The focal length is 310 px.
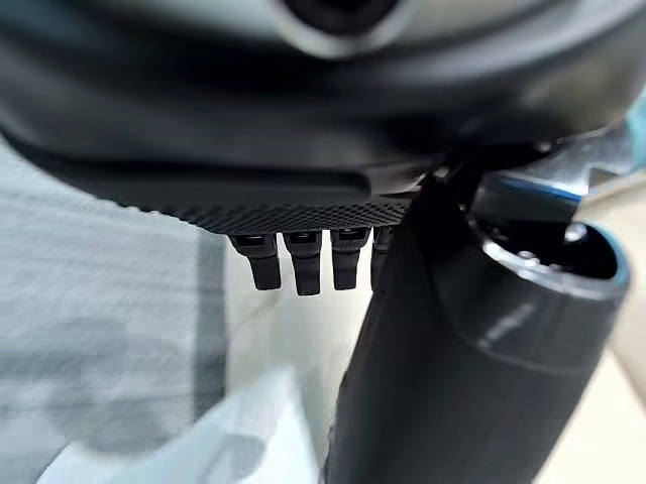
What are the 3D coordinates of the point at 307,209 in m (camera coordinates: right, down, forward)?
(-0.008, -0.012, 0.082)

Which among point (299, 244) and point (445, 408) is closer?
point (445, 408)

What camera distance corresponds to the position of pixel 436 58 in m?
0.04

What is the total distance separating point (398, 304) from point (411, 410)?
0.02m

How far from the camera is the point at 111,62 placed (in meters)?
0.04

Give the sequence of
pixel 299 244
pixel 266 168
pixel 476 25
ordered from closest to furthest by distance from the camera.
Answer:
pixel 476 25 → pixel 266 168 → pixel 299 244

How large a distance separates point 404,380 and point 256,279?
121 mm

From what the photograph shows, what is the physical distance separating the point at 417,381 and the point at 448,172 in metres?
0.04

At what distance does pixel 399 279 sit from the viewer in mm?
66

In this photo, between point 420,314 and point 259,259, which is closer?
point 420,314

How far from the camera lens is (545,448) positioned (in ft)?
0.21

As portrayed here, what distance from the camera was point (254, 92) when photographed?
0.161 ft

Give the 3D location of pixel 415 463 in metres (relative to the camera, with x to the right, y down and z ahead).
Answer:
(0.017, 0.046, 0.067)

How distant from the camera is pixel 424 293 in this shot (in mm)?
59

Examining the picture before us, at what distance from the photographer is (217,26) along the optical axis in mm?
40

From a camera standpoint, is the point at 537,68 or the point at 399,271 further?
the point at 399,271

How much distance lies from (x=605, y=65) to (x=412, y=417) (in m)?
0.07

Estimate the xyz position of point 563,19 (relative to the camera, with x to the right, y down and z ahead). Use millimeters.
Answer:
(29, -30, 39)

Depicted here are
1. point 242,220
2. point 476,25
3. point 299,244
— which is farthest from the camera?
point 299,244

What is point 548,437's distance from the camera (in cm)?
6.2

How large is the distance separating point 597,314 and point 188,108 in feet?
0.25

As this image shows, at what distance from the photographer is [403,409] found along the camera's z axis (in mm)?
66

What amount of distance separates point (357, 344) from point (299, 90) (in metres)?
0.06
